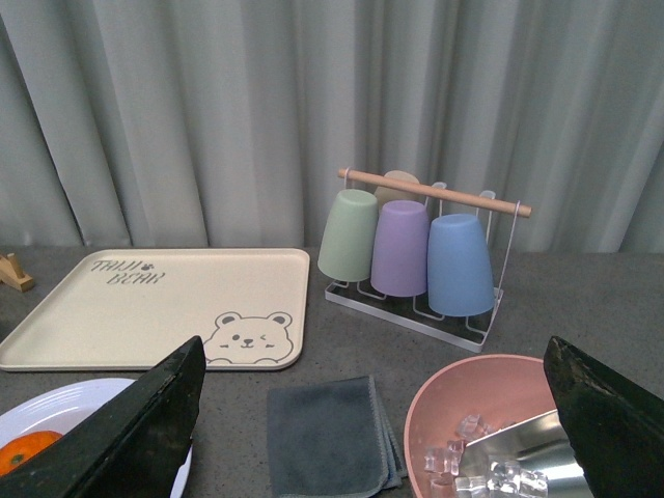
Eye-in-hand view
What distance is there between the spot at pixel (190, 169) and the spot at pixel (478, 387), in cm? 54.3 centimeters
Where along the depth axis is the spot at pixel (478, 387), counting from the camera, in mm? 384 millimeters
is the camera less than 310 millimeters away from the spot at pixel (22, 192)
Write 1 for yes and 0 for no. 0
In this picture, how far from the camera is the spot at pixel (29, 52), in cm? 56.5 centimeters
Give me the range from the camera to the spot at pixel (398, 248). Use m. 0.505 meters
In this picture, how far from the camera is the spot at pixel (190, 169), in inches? 26.8 inches
